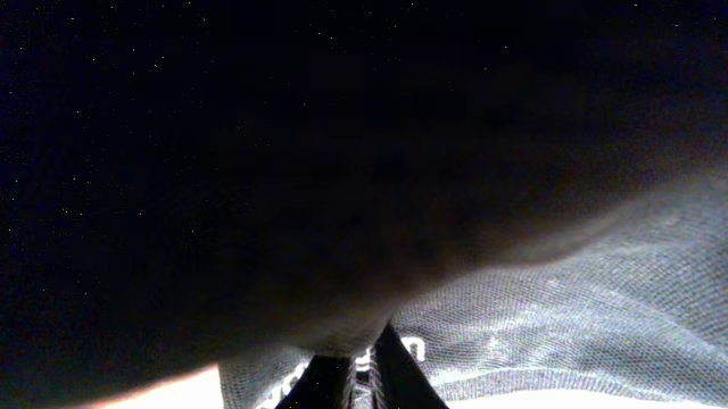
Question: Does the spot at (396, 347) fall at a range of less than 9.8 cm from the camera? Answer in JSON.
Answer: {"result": true}

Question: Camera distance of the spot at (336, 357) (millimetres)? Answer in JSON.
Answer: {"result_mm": 73}

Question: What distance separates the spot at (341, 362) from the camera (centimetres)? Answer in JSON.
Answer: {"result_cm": 7.6}

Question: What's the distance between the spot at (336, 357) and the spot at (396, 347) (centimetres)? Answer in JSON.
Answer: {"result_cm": 1.2}

